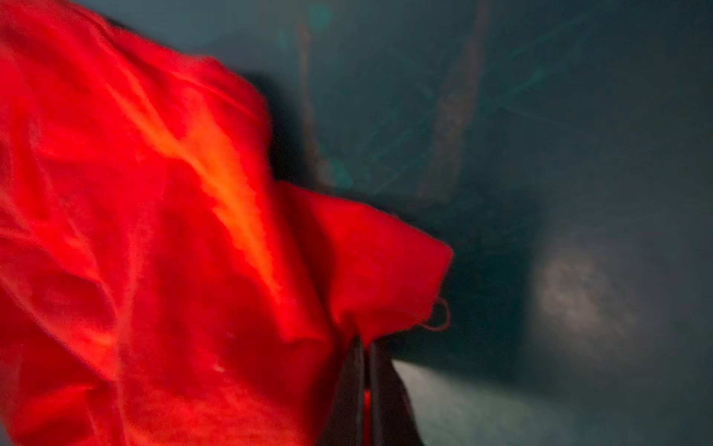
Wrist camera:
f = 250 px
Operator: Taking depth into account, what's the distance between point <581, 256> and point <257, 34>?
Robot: roughly 11.8 cm
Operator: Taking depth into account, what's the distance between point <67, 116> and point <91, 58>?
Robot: roughly 2.6 cm
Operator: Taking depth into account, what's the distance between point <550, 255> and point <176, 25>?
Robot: roughly 14.7 cm
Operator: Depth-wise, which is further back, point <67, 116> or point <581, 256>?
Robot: point <67, 116>
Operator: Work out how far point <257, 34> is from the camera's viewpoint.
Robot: roughly 8.5 cm
